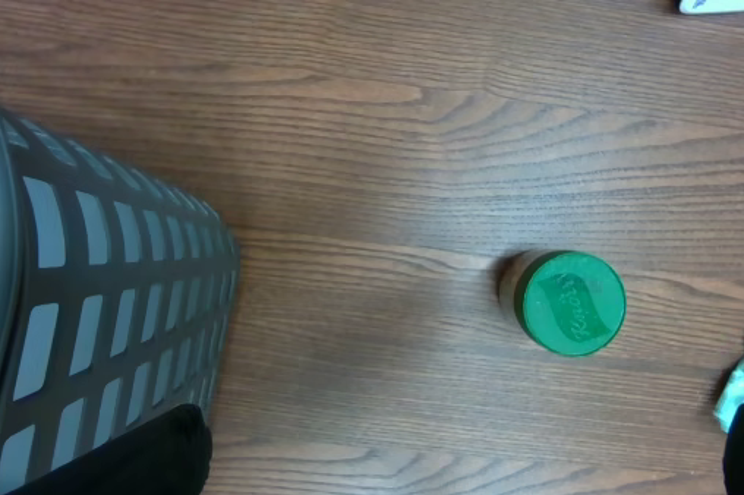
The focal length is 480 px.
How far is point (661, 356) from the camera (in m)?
0.385
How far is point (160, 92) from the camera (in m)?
0.354
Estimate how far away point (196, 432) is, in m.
0.090
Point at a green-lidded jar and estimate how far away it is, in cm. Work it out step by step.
Location: (561, 287)
Edges: (540, 345), (586, 253)
Size in pixels = sqrt((586 - 540)**2 + (345 - 253)**2) = 103 px
Actual size ~ 6.3 cm
Depth = focal length * actual size / size in pixels = 480 * 6.3 / 103 = 29.4 cm
